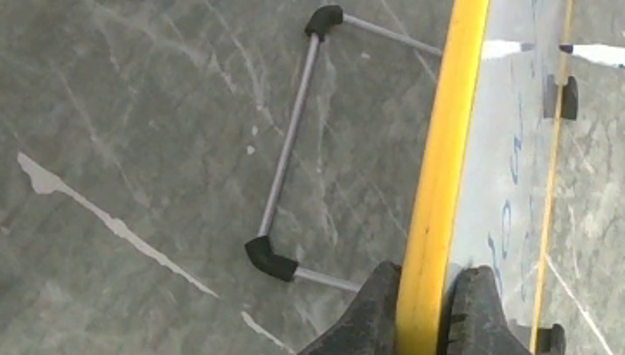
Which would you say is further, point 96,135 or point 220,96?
point 220,96

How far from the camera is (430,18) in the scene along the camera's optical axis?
0.446 m

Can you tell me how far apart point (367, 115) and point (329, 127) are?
2.5 cm

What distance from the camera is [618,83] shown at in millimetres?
494

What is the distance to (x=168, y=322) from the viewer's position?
33.1cm

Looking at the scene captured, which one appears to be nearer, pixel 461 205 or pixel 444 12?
pixel 461 205

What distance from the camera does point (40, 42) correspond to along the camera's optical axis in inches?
13.96

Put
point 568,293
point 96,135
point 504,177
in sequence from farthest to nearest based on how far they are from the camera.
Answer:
point 568,293, point 96,135, point 504,177

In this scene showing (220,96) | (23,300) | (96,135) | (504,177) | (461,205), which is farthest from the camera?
(220,96)

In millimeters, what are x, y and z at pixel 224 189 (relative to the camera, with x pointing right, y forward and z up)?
(-39, 360, -6)

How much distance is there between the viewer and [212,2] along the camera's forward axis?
394 mm

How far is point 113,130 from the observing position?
1.155 feet

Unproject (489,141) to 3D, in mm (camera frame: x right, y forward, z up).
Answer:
(34, 142, 7)

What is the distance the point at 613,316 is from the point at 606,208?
0.227 feet

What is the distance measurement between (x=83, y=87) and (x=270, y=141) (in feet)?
0.280

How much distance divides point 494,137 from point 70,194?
0.231 metres

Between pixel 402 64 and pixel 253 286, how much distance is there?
157 millimetres

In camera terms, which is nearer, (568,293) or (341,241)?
(341,241)

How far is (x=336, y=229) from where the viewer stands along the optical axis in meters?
0.374

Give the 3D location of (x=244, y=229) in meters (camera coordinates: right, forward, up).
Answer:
(-0.029, 0.357, -0.024)

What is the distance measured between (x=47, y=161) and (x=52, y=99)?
0.095 feet

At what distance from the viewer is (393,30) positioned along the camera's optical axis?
43.1 cm

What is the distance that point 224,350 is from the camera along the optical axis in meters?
0.335
